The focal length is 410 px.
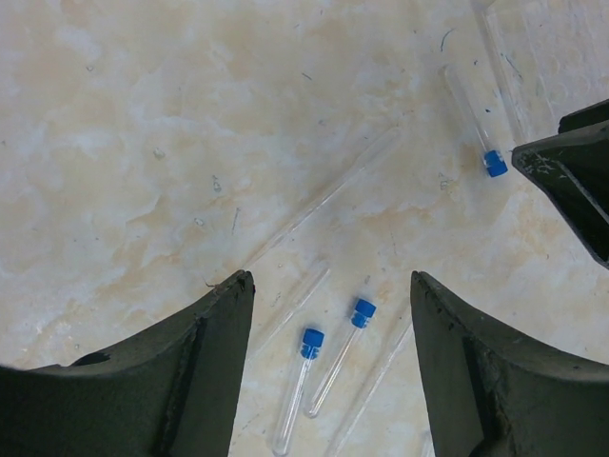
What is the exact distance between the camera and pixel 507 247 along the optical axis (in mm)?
292

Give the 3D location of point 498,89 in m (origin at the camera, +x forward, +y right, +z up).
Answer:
(0.288, 0.141, 0.100)

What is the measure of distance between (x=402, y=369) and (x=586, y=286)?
0.16 metres

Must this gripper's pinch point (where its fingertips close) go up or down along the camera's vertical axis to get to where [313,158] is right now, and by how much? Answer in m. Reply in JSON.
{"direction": "up", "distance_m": 0.065}

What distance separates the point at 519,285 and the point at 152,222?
259mm

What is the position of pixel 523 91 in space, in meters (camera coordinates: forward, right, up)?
(0.291, 0.162, 0.101)

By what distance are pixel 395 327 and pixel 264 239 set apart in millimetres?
109

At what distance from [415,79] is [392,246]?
0.12 metres

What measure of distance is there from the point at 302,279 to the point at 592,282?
22.9 centimetres

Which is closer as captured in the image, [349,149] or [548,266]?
[349,149]

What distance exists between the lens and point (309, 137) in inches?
10.57

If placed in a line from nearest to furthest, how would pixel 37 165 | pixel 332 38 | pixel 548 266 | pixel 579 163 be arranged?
pixel 579 163
pixel 37 165
pixel 332 38
pixel 548 266

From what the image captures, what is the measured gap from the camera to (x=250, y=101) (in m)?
0.26

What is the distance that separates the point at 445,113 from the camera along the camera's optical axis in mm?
282

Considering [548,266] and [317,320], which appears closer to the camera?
[317,320]

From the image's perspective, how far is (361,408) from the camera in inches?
10.97

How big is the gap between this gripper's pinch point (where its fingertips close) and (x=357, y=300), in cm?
13.3

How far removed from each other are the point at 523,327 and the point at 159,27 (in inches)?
12.67

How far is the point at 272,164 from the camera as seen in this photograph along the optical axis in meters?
0.27

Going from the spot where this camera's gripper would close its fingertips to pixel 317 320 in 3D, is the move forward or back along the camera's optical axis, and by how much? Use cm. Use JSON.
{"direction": "forward", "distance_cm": 12.4}

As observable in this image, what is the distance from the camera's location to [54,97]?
0.806ft

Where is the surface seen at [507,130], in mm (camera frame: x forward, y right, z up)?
(290, 149, 71)

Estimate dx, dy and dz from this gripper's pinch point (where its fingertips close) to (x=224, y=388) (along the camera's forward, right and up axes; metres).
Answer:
(-0.039, -0.031, -0.023)

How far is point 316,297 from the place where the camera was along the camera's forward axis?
27.2 centimetres

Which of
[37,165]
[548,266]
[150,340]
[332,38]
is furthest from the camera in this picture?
[548,266]

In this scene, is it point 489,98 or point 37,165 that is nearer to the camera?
point 37,165

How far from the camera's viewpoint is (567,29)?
295 millimetres
